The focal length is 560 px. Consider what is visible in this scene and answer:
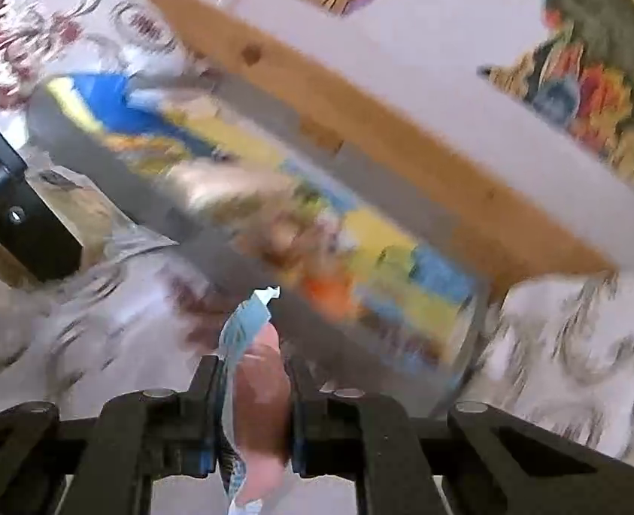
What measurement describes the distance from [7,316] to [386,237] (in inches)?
14.20

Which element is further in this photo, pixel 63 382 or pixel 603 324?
pixel 603 324

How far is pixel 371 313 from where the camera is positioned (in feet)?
1.124

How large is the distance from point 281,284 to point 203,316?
4.7 centimetres

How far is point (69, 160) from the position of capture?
36.1 cm

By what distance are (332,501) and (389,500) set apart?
19.7 centimetres

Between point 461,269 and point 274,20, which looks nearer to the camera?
point 461,269

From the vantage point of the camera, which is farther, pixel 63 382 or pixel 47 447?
pixel 63 382

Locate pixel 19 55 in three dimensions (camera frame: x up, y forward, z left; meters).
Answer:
(0.160, 0.380, 0.232)

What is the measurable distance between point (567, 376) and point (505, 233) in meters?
0.203

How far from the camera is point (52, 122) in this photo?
0.358 metres

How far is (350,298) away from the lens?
0.340m

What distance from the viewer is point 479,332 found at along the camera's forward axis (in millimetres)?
409

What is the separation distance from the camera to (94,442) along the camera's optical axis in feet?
0.247

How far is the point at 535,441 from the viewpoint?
0.080 metres

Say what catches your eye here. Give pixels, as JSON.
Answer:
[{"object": "light blue snack packet", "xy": [247, 340]}]

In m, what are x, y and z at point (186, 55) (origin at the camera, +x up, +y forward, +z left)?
(0.208, 0.540, 0.131)

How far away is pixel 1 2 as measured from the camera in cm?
39.1
